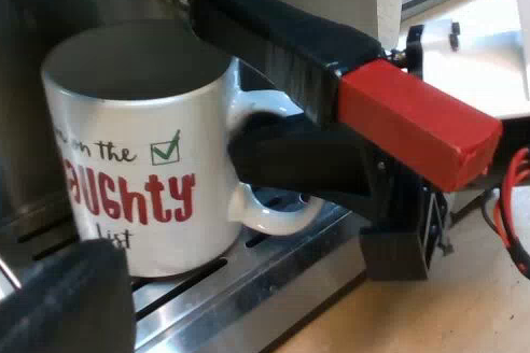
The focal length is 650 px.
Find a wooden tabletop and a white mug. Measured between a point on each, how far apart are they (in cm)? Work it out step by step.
Wooden tabletop: pixel (461, 316), depth: about 36.4 cm
White mug: pixel (138, 155), depth: about 27.0 cm
Difference across the image: about 17.8 cm
Depth difference = 36.4 - 27.0 = 9.4 cm
Straight-line distance = sqrt(difference across the image^2 + depth difference^2) = sqrt(17.8^2 + 9.4^2) = 20.1 cm
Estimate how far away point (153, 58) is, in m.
0.293
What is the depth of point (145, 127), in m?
0.263
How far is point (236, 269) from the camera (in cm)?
31.5
